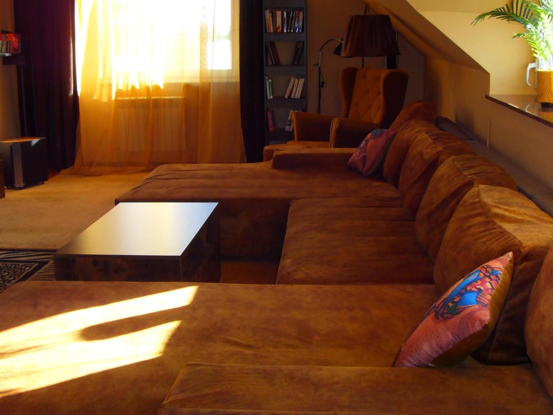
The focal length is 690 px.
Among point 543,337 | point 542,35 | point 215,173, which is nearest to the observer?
point 543,337

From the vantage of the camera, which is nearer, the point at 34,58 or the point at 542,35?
the point at 542,35

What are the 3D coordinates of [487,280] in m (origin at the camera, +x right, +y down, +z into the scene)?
(0.46, 0.16, 1.52)

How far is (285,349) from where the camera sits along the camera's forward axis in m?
1.77

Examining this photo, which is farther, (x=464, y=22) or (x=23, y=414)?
(x=464, y=22)

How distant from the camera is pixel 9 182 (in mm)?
5682

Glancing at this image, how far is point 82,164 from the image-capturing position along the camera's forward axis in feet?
21.6

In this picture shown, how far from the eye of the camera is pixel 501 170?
2534mm

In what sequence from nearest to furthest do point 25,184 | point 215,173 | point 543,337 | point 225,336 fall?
point 543,337 → point 225,336 → point 215,173 → point 25,184

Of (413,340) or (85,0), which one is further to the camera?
(85,0)

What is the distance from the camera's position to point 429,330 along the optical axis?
4.87ft

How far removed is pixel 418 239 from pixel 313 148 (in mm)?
1736

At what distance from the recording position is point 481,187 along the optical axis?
2.24 metres

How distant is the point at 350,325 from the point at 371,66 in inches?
192

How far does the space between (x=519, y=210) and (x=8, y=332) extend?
1476 millimetres

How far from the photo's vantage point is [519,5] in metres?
3.33

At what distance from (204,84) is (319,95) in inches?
42.6

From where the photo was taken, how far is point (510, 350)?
153 centimetres

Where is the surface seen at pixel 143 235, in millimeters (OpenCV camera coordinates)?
(-566, 121, 2910)

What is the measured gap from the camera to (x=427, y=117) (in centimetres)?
416

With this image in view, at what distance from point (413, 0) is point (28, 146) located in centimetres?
356

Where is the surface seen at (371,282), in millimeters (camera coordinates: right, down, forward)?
(325, 257, 2358)

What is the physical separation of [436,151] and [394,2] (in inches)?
61.4
